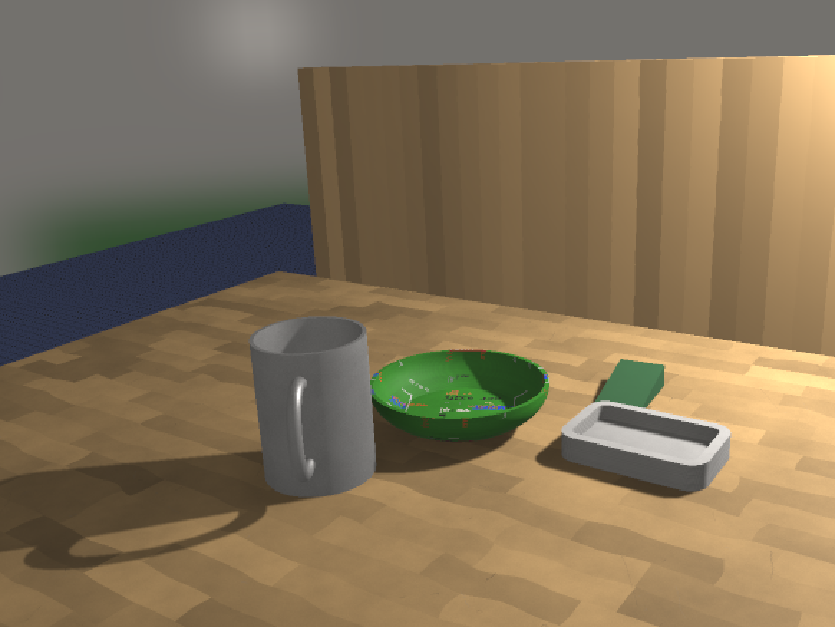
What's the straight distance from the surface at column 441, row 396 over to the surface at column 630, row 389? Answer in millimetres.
163
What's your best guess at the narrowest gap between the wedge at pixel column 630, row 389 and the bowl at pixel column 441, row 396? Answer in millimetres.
43
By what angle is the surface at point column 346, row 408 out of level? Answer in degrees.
90
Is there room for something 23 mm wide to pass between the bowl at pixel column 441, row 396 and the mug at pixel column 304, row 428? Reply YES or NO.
NO
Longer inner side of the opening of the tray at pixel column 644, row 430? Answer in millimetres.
96
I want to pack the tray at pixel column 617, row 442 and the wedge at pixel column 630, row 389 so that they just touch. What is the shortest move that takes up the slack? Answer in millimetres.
9
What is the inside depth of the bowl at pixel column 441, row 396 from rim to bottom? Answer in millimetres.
29
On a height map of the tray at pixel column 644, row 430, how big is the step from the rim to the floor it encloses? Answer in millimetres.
12
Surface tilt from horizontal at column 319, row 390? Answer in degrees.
90
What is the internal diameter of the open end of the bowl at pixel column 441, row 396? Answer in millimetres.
141
